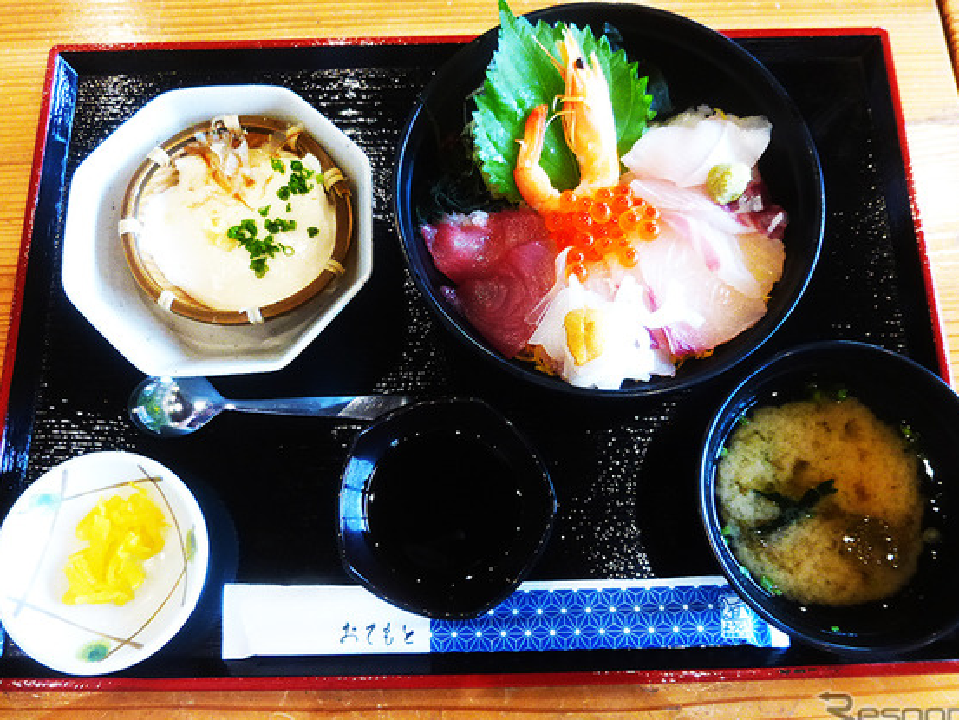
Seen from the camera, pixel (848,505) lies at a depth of thirty-four centimetres.
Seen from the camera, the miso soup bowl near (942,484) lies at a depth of thirty-four centimetres.
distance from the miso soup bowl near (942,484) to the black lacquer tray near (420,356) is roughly twenty centimetres
